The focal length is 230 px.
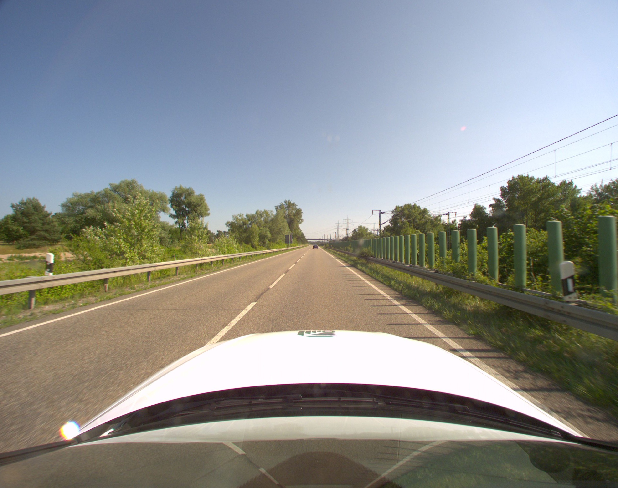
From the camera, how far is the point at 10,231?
55890 mm

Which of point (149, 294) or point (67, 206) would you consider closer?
point (149, 294)

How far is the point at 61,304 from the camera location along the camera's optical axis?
6.33 metres

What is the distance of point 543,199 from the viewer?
58529 mm

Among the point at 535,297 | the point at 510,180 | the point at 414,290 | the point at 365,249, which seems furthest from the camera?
the point at 510,180

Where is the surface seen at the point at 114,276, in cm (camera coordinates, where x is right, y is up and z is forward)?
(-665, -110, 774)

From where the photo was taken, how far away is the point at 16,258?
52.3 m

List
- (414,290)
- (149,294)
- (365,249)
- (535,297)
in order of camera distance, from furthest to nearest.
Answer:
1. (365,249)
2. (149,294)
3. (414,290)
4. (535,297)

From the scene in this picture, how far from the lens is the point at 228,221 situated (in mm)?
62357

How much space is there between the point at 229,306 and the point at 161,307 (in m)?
1.66

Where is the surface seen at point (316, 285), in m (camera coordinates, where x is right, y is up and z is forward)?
(0.13, -1.56, 8.52)

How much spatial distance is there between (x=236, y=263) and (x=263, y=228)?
43799mm

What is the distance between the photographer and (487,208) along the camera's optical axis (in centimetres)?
6925

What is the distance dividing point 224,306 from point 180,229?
77.5 metres

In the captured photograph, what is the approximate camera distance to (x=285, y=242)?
68.9m

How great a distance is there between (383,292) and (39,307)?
931cm

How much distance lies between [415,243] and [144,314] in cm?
888

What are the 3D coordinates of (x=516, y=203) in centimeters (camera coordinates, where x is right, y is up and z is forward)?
(5490, 1046, 6257)

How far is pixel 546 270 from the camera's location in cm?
658

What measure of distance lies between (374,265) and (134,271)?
11520 millimetres

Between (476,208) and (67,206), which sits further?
(476,208)

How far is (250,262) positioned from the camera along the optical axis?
754 inches
